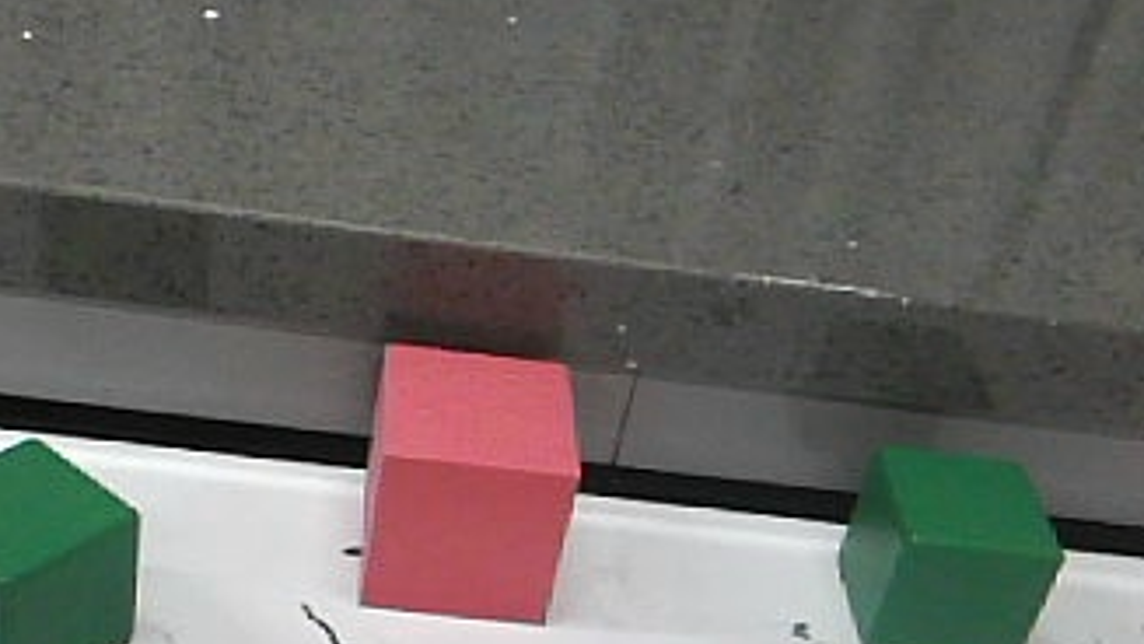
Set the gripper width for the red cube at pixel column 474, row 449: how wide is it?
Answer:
62 mm.
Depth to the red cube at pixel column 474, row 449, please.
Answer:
507 mm.
